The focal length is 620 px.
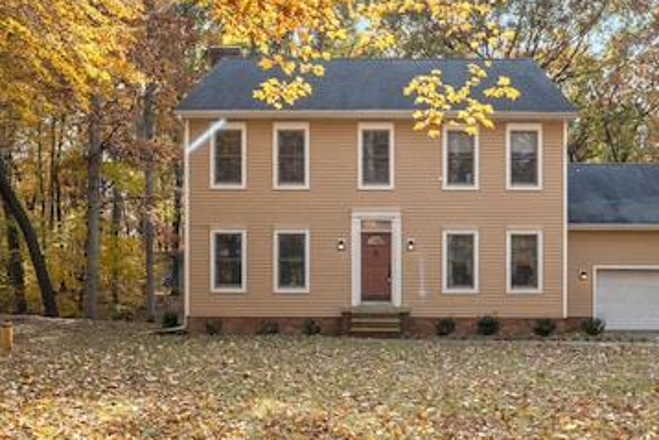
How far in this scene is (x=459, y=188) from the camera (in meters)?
15.6

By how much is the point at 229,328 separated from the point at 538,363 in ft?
26.9

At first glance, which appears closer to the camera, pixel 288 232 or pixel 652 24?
pixel 288 232

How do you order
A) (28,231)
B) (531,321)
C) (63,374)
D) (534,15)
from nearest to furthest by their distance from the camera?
(63,374) < (531,321) < (28,231) < (534,15)

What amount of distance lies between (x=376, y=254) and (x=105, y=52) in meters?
7.80

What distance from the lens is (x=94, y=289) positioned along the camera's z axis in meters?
19.3

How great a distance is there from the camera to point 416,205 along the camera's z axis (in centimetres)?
1566

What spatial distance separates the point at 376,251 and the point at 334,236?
3.73ft

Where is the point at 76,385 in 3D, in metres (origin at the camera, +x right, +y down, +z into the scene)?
(-3.27, 2.18, 8.25)

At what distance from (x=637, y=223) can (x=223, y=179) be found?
10.8 meters

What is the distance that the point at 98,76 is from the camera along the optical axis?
10.5m

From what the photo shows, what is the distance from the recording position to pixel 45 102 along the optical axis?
1532 centimetres

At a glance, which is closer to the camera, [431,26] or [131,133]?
[131,133]

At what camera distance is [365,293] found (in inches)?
616

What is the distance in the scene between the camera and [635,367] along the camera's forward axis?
9605 mm

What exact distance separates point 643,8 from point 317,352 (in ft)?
62.0

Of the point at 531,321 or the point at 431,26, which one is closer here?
the point at 531,321

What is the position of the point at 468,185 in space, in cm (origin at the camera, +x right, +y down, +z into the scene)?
(356, -87, 1566)

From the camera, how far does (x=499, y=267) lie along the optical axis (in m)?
15.4

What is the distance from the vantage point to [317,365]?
10.1 meters

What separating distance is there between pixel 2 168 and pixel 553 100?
15.4m

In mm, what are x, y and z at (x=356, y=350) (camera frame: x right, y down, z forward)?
(545, 2601, 12117)

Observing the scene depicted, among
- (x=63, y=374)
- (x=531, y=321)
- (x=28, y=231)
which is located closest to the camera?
(x=63, y=374)
